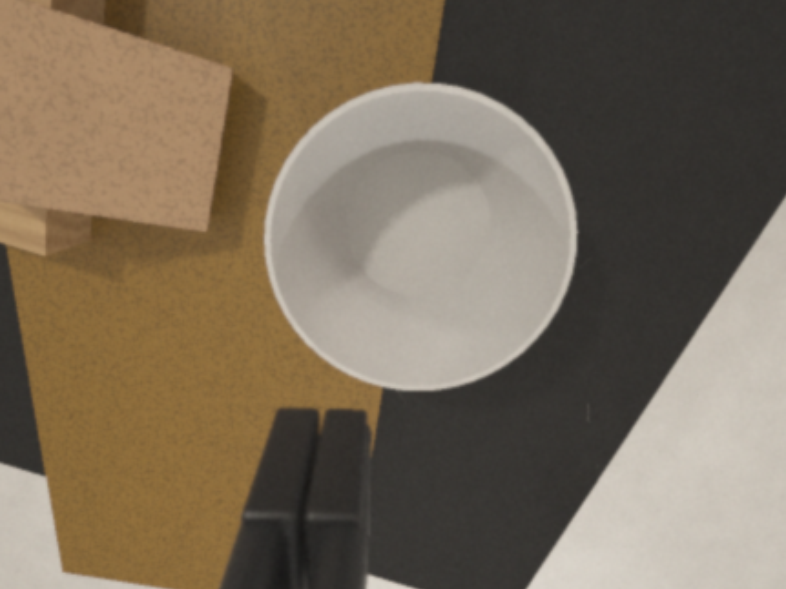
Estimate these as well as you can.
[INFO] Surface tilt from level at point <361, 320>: 65 deg
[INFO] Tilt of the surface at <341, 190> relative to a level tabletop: 59 deg
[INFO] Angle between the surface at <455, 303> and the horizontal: 60 deg
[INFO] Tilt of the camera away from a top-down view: 19 deg
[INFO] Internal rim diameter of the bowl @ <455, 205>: 11.4 cm
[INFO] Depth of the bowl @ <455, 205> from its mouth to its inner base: 5.6 cm
